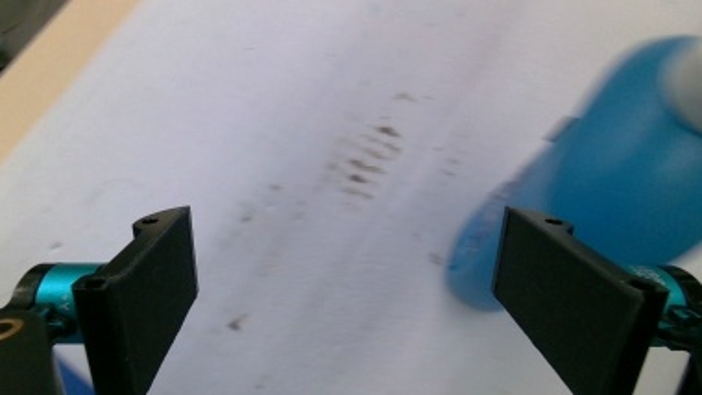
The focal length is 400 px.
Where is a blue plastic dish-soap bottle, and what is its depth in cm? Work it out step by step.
Position in the image: (614, 179)
Opposite edges: (554, 143), (672, 257)
Size in the image = sqrt((672 - 554)^2 + (257 - 143)^2) = 164 px
Real size: about 5.0 cm
Distance from the camera = focal length * real size / size in the image = 400 * 5.0 / 164 = 12.2 cm
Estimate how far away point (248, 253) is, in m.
0.288
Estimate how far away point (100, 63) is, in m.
0.354
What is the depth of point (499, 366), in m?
0.251
